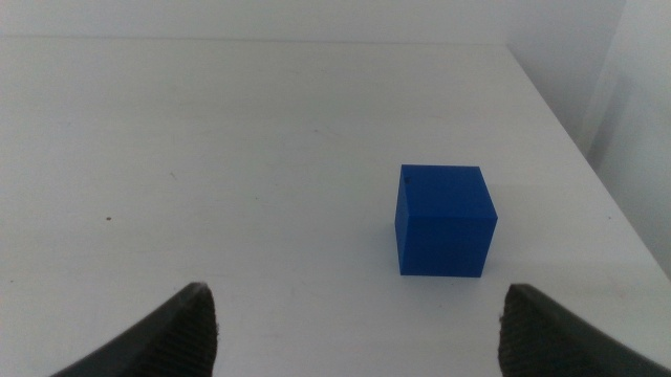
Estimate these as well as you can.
What direction, left or right, puts the gripper in line with the blue cube? Use a full sentence.
Answer: Relative to the gripper, the blue cube is on the right.
How far forward along the approach axis does the blue cube sit relative to the gripper's fingertips? Use a full sentence.
Answer: Ignoring sideways offset, the blue cube is ahead of the fingertips along the gripper's axis by 14.8 centimeters.
